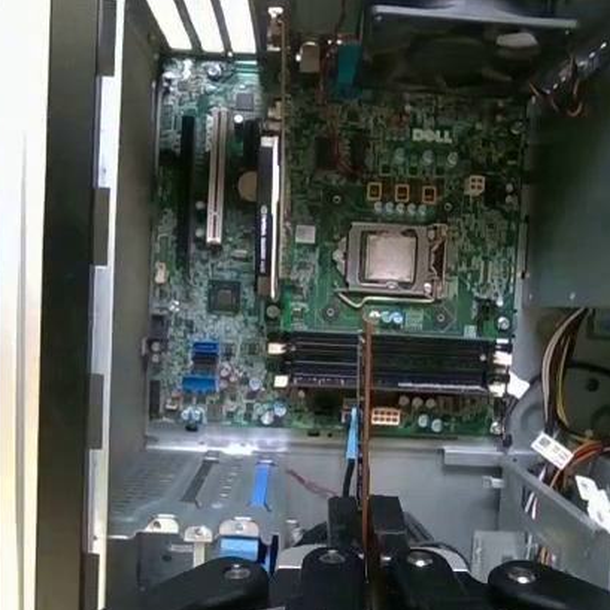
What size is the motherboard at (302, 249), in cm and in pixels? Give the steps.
Actual span: about 24.5 cm
Edges: (153, 242), (517, 261)
Span in the image = sqrt((517 - 153)^2 + (261 - 242)^2) = 364 px
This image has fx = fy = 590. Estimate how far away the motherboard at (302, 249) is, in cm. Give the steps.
Distance from the camera = focal length * actual span / span in the image = 590 * 24.5 / 364 = 39.7 cm
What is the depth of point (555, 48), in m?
0.272
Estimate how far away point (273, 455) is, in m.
0.410
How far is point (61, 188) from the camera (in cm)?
23.7
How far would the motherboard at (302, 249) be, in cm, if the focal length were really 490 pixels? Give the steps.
Distance from the camera = focal length * actual span / span in the image = 490 * 24.5 / 364 = 33.0 cm
